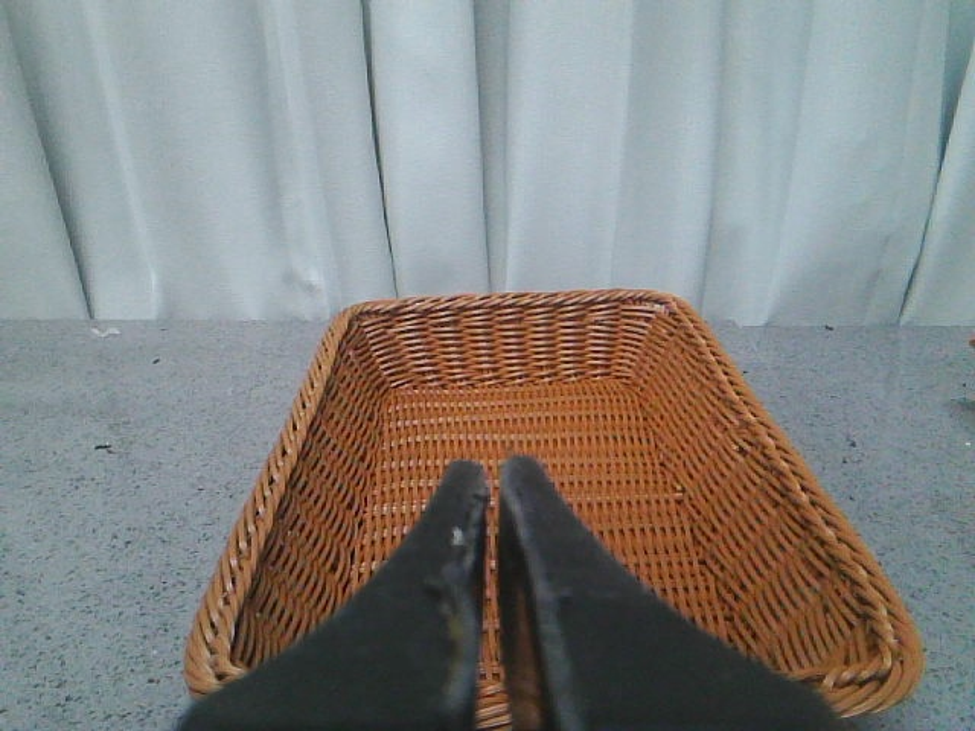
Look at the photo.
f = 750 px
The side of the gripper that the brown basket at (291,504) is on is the left.
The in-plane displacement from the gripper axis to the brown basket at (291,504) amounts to 8.5 cm to the left and 11.6 cm down.
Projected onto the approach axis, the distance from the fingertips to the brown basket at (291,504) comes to 19.2 cm.
